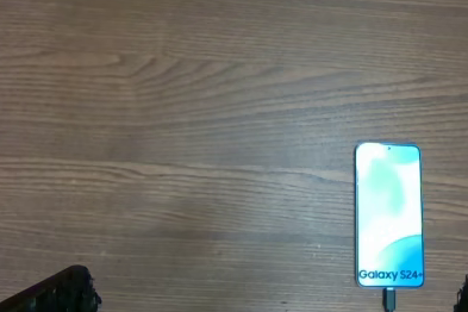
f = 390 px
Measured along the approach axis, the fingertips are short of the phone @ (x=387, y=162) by 32 cm.
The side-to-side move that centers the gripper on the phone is 12 cm to the right.
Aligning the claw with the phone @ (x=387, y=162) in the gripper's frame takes 12 cm to the right and 13 cm down.
